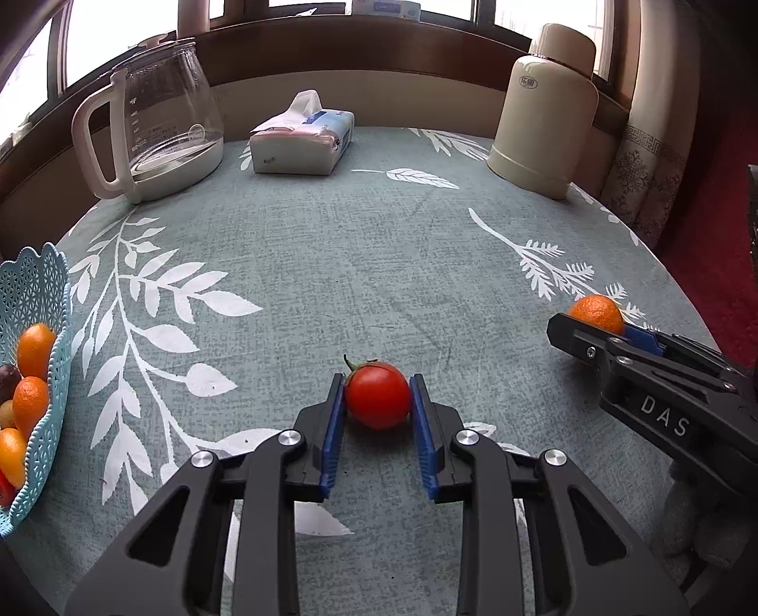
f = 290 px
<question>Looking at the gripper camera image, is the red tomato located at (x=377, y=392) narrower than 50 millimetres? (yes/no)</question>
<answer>yes</answer>
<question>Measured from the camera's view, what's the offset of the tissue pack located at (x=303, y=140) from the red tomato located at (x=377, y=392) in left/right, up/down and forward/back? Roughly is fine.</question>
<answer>73 millimetres left, then 202 millimetres up, then 146 millimetres forward</answer>
